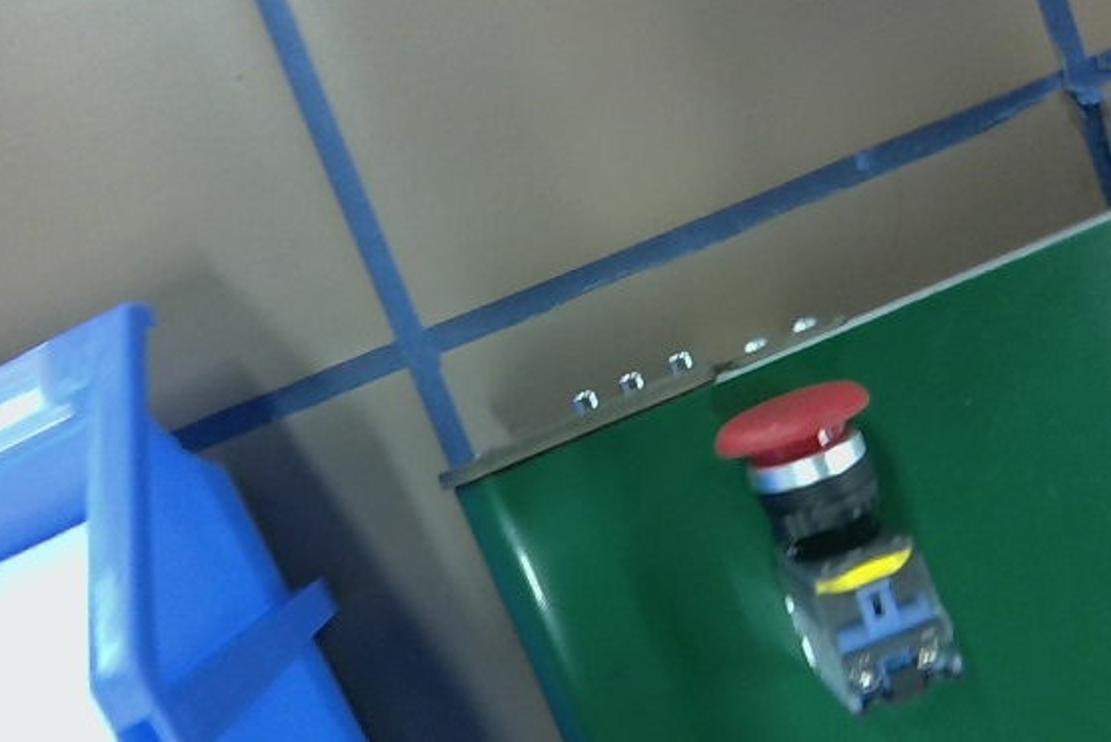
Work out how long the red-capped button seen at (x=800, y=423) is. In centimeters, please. Best guess, 4.1 centimeters.
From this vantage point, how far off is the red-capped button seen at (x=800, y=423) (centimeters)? About 23.7 centimeters from the camera.
